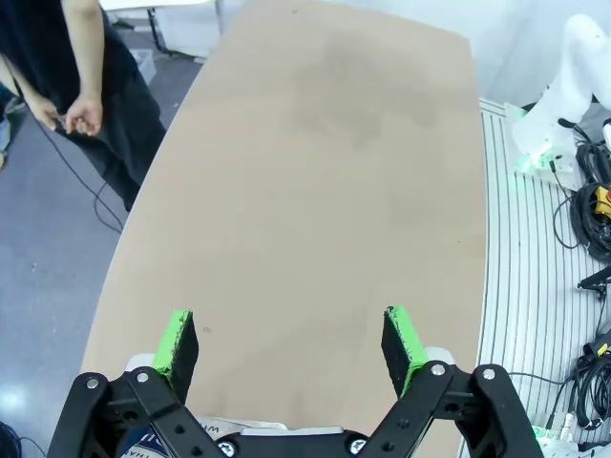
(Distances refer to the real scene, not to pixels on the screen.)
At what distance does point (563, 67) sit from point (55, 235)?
209.5cm

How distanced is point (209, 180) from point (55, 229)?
56.71 inches

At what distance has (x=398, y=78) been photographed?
25.84 inches

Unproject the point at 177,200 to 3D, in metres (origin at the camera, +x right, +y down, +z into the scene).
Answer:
(-0.211, -0.055, 0.543)

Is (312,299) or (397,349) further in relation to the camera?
(312,299)

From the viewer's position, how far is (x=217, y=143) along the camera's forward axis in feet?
1.914

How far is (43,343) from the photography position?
4.125ft

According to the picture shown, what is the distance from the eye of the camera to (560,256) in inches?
26.92

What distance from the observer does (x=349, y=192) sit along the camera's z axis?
559mm

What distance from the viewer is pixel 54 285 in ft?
4.457

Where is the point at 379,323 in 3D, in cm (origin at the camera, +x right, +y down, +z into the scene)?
(10.9, 13.1, 48.6)

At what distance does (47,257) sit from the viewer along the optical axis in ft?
4.609

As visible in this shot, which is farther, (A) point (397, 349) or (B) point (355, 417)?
(B) point (355, 417)

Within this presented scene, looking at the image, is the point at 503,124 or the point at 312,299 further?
the point at 503,124

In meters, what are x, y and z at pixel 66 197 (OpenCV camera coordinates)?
(-1.263, -0.191, 1.519)

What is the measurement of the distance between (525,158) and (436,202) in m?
0.430

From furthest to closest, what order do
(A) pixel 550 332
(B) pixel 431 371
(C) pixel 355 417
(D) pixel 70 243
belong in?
(D) pixel 70 243 > (A) pixel 550 332 > (C) pixel 355 417 > (B) pixel 431 371

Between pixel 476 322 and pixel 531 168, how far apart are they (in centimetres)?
51.5

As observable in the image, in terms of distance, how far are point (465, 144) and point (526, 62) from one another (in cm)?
111.8

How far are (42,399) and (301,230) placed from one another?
160.0 cm

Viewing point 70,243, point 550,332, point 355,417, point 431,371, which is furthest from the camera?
point 70,243

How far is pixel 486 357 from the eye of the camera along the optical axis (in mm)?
593

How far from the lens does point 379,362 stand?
1.529ft
